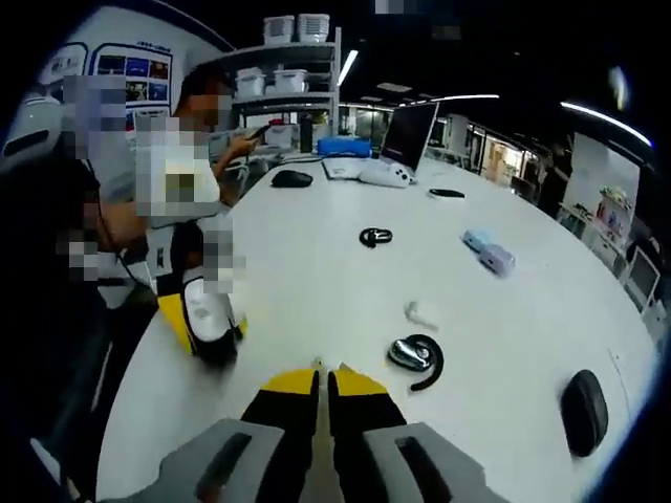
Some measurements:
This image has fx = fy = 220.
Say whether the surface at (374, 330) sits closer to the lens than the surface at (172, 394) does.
no

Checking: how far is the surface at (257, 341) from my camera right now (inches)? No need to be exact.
about 6 in

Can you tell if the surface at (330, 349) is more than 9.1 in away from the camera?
no

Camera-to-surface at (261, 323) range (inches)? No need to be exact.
about 7 in

